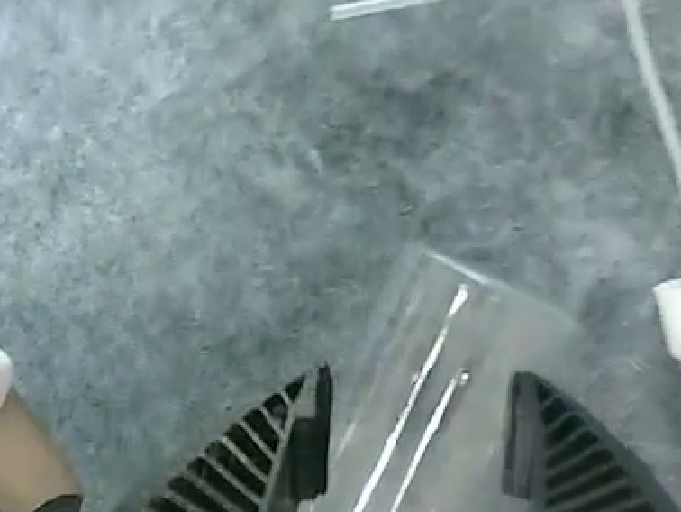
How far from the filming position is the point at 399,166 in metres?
0.214

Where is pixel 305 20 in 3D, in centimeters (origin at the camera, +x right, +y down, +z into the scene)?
(-0.9, -6.2, 21.7)

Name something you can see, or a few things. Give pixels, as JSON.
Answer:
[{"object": "uncapped clear bottle", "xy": [415, 448]}]

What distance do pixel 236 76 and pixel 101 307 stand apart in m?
0.070

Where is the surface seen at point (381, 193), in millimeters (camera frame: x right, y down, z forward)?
(11, -16, 214)

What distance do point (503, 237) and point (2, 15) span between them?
14.7 centimetres

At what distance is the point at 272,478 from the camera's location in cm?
11.1

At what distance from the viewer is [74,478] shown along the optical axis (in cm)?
20.4

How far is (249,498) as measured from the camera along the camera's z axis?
107mm

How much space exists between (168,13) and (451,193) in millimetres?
89

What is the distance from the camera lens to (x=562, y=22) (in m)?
0.208

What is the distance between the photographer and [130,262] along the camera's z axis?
219mm

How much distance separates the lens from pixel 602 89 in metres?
0.206

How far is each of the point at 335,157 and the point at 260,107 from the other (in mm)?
24

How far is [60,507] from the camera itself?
19.5cm
